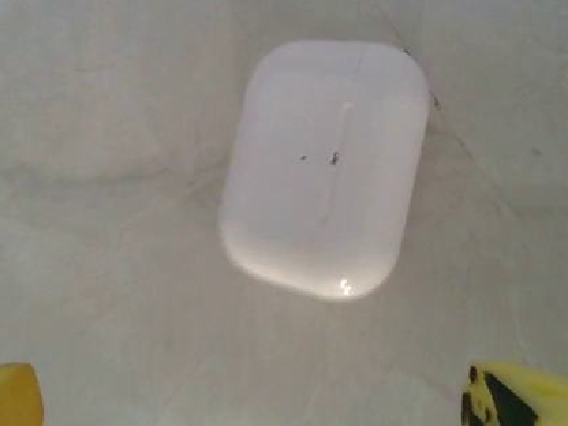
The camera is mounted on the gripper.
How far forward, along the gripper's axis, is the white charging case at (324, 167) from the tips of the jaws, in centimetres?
4.3 cm
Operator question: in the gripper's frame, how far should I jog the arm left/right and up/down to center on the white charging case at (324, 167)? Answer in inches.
Right: 0.7 in, up: 0.9 in
